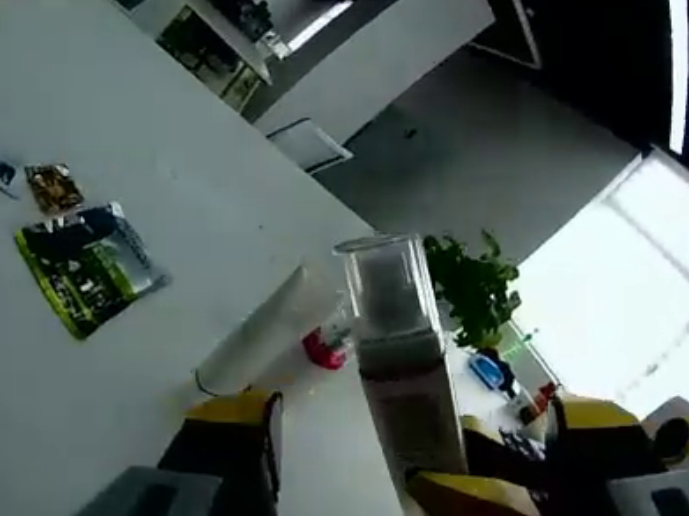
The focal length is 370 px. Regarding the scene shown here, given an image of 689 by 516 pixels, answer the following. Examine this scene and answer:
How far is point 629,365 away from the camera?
1.775 metres

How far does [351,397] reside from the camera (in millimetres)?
528

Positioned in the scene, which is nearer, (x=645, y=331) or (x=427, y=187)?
(x=645, y=331)

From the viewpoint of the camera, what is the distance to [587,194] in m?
2.326

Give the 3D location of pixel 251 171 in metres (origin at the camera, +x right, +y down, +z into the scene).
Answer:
(-0.228, -0.200, 0.855)

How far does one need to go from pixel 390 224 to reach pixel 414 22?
177.6 centimetres

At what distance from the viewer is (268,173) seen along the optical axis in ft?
3.120

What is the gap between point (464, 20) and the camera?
262.0 cm

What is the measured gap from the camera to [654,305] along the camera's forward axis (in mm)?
1786

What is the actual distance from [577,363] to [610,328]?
327mm

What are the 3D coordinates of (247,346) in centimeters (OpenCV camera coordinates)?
(-7.5, 6.7, 27.1)

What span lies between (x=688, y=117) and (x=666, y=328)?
137.5cm

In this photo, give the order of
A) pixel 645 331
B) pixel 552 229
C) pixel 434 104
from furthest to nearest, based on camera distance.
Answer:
pixel 434 104 > pixel 552 229 > pixel 645 331

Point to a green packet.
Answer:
(87,268)

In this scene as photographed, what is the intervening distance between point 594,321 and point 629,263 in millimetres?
489

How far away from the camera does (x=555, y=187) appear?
249.7 cm

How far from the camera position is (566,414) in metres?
0.081

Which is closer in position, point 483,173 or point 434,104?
point 483,173
